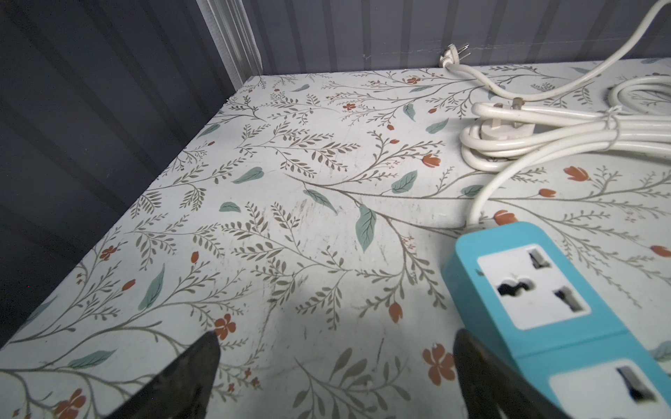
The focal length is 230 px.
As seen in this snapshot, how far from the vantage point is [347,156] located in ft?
0.766

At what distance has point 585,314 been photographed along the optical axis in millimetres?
102

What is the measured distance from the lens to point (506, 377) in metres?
0.069

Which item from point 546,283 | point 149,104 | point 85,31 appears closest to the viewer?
point 546,283

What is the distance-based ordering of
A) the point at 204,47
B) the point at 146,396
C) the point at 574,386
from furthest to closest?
1. the point at 204,47
2. the point at 574,386
3. the point at 146,396

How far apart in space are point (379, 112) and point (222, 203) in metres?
0.192

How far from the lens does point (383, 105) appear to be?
0.280m

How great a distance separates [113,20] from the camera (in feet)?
0.794

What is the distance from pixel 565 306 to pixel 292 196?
184 mm

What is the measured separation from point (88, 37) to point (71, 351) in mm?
259

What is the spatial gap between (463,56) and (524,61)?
8.0 cm

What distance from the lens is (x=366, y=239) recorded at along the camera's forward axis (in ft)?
0.571

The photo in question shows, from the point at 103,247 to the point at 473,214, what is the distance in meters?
0.306

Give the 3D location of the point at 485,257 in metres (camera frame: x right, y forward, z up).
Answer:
(0.078, 0.123, -0.023)

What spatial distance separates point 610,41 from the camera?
293 millimetres

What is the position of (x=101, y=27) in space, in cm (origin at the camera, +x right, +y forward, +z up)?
(-23.3, 23.3, 16.9)

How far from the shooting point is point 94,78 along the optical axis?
9.12 inches

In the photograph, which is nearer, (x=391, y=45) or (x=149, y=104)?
(x=149, y=104)

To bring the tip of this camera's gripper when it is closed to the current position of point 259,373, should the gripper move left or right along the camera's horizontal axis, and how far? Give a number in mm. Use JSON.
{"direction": "left", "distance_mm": 42}

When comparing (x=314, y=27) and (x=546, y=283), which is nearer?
(x=546, y=283)

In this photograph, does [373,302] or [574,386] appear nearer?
[574,386]

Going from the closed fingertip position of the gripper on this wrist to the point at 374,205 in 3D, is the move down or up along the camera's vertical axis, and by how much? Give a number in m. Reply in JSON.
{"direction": "up", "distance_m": 0.054}

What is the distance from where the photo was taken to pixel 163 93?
298 mm

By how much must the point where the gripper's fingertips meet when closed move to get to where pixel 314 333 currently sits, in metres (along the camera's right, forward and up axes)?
(-0.012, 0.046, -0.018)

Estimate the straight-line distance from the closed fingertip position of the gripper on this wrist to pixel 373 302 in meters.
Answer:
0.057

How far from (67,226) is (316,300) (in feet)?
0.835

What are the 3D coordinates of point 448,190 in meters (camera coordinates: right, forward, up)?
(0.091, 0.190, 0.014)
